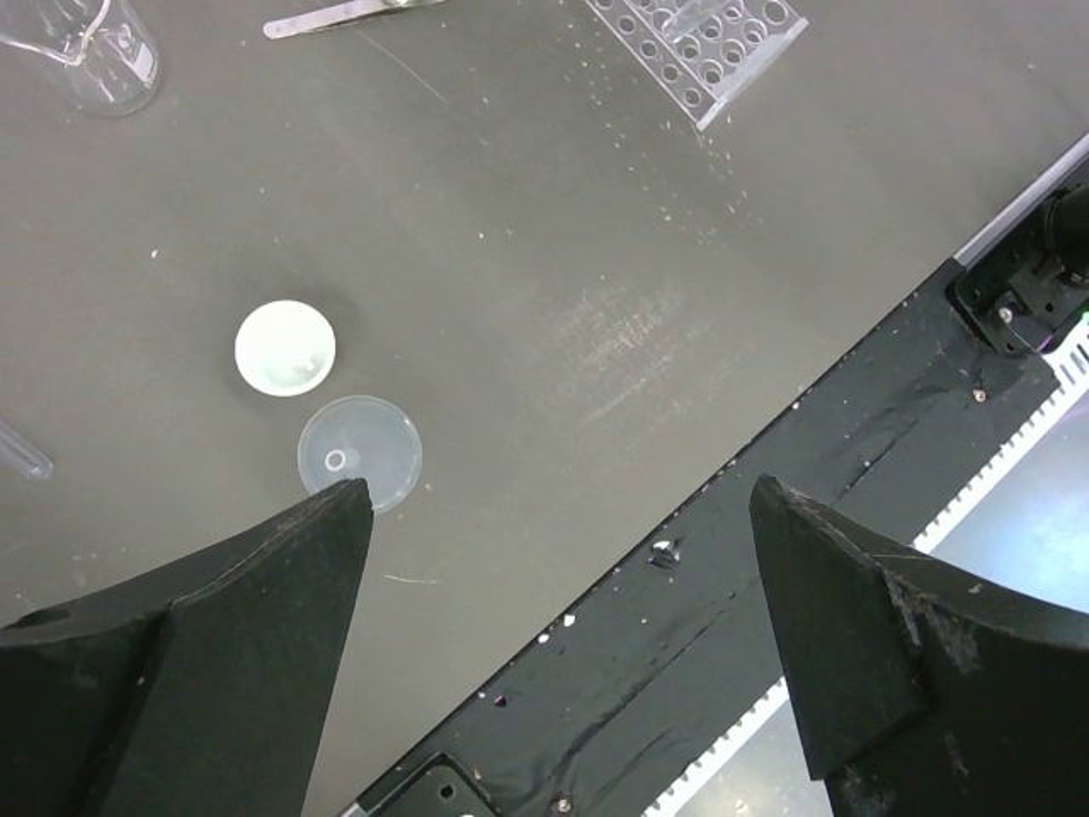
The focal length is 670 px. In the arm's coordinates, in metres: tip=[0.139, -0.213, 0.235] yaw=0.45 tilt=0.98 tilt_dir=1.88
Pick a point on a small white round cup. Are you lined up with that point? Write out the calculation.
Small white round cup: at (285, 344)
Going straight down, the gripper lands at: (480, 481)
Error right in the image ≈ -0.098 m
Error up in the image ≈ 0.066 m
Image right, in the arm's axes = (cos(yaw), sin(yaw)) = (cos(0.45), sin(0.45)) = (0.900, 0.435)
Image up, in the arm's axes = (-sin(yaw), cos(yaw)) = (-0.435, 0.900)
Move = error right · image right + error up · image up = -0.098 · (0.900, 0.435) + 0.066 · (-0.435, 0.900) = (-0.117, 0.017) m
New position = tip + move = (0.139, -0.213) + (-0.117, 0.017) = (0.022, -0.196) m
Length of the move = √((-0.117)² + 0.017²) = 0.118 m
Lined up (within 0.02 m)? 0.118 ≥ 0.02, so no
